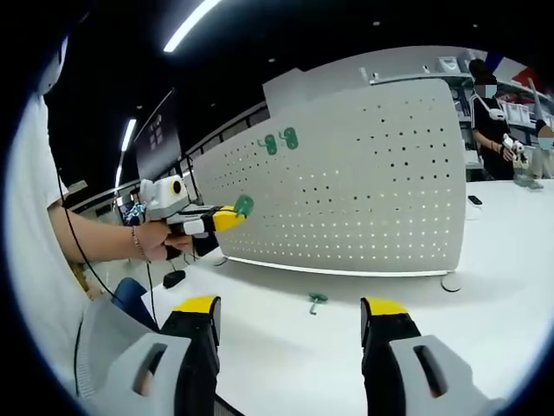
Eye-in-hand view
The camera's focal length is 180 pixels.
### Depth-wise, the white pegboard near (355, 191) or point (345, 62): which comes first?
the white pegboard near (355, 191)

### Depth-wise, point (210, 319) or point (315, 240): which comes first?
point (210, 319)

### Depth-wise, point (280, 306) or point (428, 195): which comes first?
point (428, 195)

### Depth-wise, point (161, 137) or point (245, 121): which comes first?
point (161, 137)

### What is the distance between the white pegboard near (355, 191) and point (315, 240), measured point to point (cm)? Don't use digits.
fifteen centimetres

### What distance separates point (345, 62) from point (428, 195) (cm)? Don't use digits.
two hundred ninety-four centimetres

